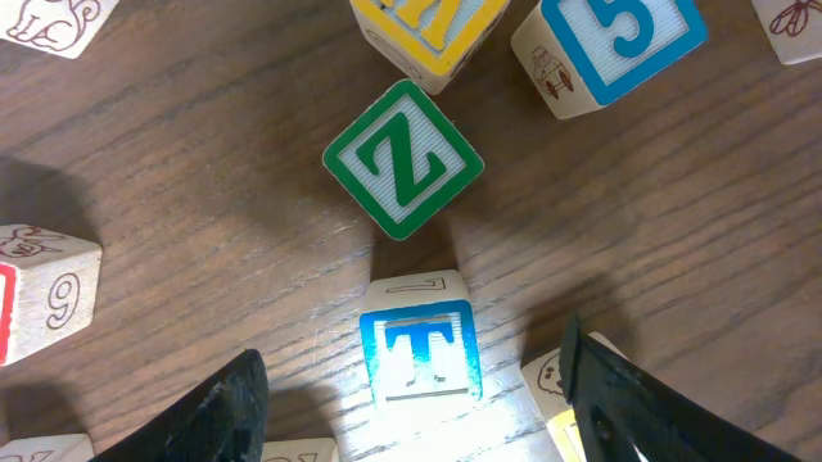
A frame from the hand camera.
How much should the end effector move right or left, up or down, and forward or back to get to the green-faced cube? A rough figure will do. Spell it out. Left by one millimetre, then up by forty-four millimetres, then forward by twenty-eight millimetres.
